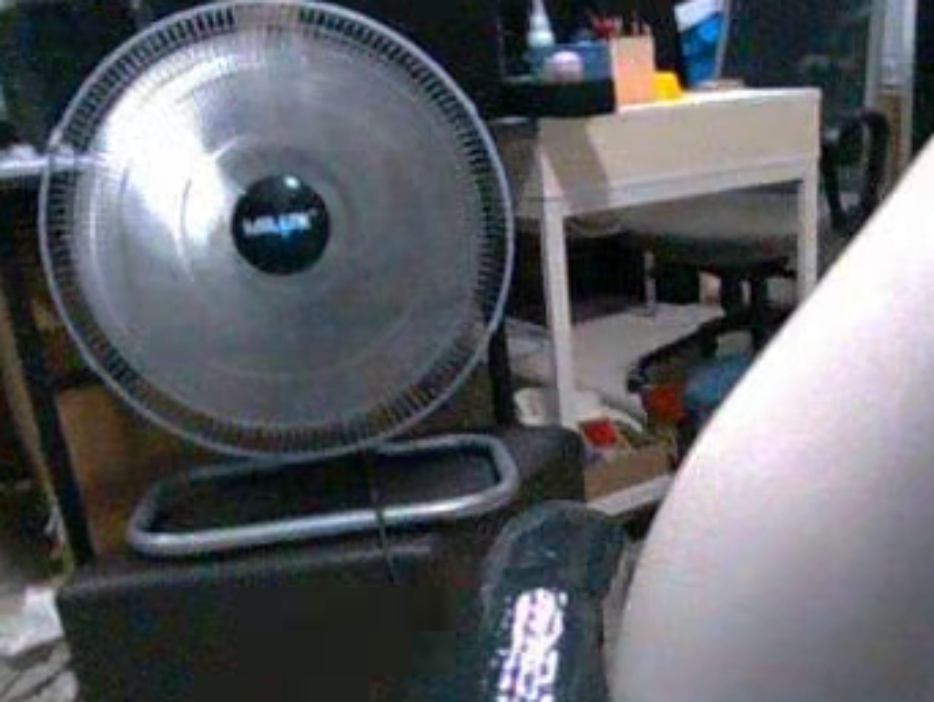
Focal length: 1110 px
1. how wide is the fan near 277,195, more than 60cm?
No.
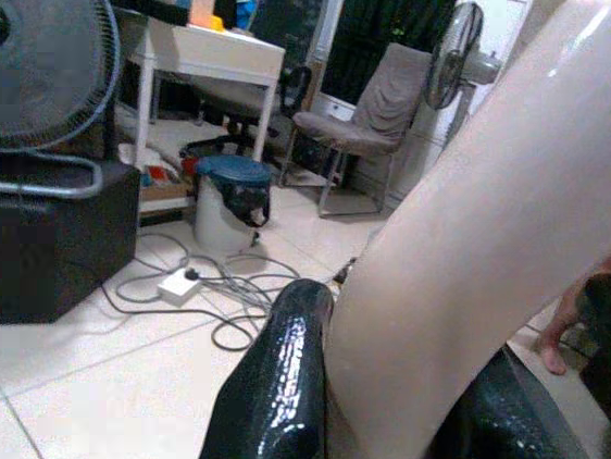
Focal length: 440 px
2. how wide is the power strip near 178,287, more than 25cm?
No.
